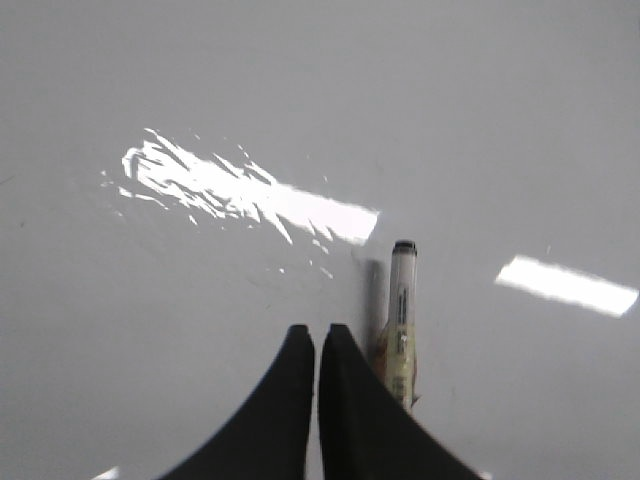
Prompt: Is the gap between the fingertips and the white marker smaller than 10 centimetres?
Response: no

